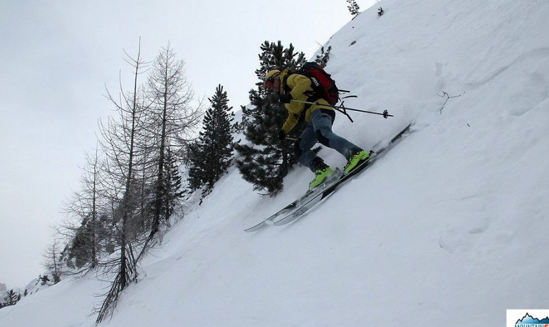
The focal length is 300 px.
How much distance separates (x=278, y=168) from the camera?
6821mm

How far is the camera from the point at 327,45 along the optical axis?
53.4 feet

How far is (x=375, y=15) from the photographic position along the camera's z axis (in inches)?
557

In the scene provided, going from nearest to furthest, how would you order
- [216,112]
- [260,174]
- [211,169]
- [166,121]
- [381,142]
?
[381,142]
[260,174]
[166,121]
[211,169]
[216,112]

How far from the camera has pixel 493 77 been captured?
12.5 feet

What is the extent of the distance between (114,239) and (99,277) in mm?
4955

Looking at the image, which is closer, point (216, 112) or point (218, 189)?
point (218, 189)

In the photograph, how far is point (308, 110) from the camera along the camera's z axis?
16.6 ft

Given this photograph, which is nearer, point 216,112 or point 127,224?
point 127,224

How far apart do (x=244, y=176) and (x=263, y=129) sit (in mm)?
1144

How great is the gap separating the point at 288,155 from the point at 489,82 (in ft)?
13.0

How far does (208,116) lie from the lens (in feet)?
75.7

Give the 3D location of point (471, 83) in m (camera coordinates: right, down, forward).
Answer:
(2.68, -1.08, 4.07)

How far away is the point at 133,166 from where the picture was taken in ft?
29.7

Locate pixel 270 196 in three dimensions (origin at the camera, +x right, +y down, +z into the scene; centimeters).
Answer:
(-8, 73, 657)

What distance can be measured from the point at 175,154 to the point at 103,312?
23.9 ft

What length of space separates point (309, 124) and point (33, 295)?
18366 mm

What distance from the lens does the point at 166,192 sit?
15.1 metres

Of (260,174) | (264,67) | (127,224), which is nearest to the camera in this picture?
(260,174)

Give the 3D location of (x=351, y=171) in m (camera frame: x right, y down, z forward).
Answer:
(1.12, 0.12, 4.34)

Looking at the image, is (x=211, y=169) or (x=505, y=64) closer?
(x=505, y=64)

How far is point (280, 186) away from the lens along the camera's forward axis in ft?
21.2

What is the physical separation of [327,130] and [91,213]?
30.4 feet
